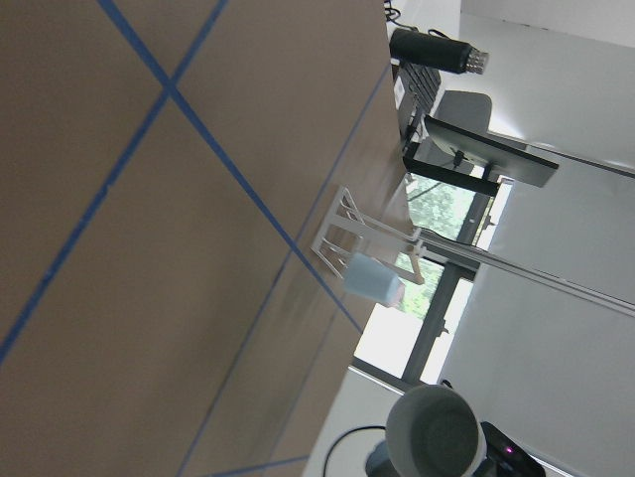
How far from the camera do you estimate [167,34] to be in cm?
38.7

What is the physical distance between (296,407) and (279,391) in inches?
7.19

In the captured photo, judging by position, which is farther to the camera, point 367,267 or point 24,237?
point 367,267

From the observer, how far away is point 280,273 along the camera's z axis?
0.759 metres

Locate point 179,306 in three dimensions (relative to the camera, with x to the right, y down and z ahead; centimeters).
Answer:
(-16.3, 7.7, 54.3)

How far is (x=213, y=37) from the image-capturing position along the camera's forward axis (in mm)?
436

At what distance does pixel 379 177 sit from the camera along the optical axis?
3.477 ft

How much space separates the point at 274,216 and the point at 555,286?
108.4 cm

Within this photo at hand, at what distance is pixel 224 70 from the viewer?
18.35 inches

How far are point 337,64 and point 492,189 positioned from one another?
773 mm

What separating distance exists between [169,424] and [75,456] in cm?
15.2

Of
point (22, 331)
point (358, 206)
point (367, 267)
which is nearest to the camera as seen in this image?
point (22, 331)

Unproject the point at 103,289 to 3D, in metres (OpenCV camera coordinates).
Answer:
(-0.198, 0.045, 0.426)

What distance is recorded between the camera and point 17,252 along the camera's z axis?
1.107ft

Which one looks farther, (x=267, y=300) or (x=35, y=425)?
(x=267, y=300)

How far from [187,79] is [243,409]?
1.970ft

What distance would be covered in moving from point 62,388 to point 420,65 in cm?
102.2

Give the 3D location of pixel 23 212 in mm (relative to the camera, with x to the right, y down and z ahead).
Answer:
(-212, -21, 330)

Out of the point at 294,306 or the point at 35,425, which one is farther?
the point at 294,306

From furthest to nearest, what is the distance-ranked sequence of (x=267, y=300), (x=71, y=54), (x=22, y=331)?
(x=267, y=300) → (x=22, y=331) → (x=71, y=54)

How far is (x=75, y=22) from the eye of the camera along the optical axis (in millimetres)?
315

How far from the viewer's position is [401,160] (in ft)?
3.837

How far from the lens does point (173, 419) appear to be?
61.9 centimetres
